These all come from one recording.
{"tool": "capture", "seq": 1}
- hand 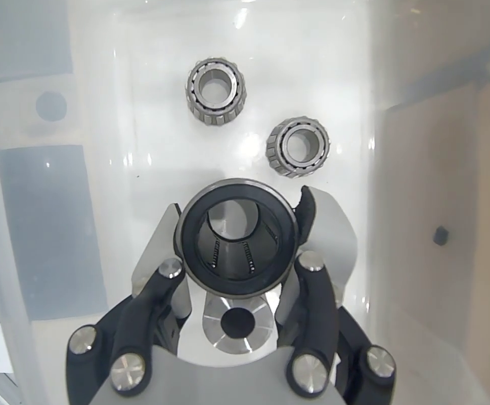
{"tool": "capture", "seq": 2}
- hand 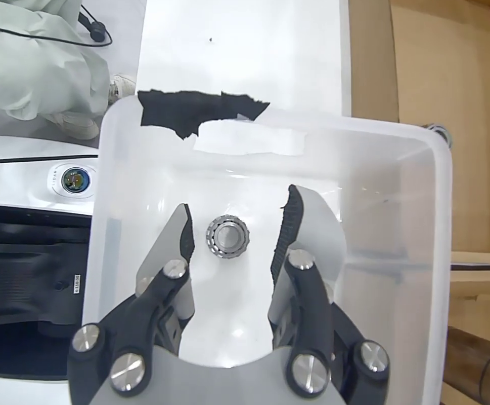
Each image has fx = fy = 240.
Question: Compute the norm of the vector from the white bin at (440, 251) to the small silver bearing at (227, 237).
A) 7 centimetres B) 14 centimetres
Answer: B

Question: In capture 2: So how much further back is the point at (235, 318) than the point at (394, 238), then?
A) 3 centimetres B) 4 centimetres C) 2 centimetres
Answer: B

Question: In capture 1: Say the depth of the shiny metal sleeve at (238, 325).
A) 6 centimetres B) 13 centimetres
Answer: B

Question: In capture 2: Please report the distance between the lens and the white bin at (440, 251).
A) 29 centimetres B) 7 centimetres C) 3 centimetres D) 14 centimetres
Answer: D

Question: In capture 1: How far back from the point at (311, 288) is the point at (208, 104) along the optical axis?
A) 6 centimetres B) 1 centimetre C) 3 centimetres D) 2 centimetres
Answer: A

